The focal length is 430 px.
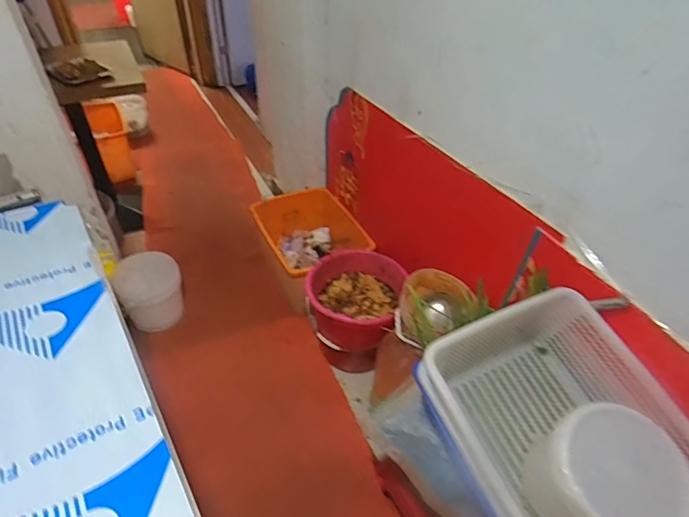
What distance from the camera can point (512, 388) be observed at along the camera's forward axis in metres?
0.91

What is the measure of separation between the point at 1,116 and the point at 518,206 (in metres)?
1.61

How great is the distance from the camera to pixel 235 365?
1707 millimetres

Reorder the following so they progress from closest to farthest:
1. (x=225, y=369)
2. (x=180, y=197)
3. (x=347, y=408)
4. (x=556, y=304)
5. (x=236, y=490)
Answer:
(x=556, y=304)
(x=236, y=490)
(x=347, y=408)
(x=225, y=369)
(x=180, y=197)

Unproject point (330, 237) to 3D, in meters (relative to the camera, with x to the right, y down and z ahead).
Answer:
(-0.072, -0.106, 2.195)

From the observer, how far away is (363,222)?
6.148 ft

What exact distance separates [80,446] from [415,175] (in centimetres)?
115.3

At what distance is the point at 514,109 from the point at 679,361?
588mm

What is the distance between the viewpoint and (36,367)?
0.71 meters

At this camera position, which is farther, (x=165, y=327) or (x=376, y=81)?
(x=165, y=327)

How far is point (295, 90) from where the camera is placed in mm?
2037

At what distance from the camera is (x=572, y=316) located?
886mm

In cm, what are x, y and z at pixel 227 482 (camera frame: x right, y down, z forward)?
(-36.7, 70.1, 135.5)

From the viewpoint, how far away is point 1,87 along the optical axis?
1364 mm

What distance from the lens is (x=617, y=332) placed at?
0.82m

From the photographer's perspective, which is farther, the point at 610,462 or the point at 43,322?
the point at 43,322

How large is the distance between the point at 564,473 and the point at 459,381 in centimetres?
27.8

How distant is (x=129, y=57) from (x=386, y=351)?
1790 mm

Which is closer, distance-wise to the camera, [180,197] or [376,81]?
[376,81]

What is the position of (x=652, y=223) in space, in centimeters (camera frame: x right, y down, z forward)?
(61.2, -6.9, 86.1)

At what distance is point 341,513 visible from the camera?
129.4 cm

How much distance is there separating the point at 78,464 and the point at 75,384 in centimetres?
14.1

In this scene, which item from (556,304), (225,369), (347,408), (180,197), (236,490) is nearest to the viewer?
(556,304)
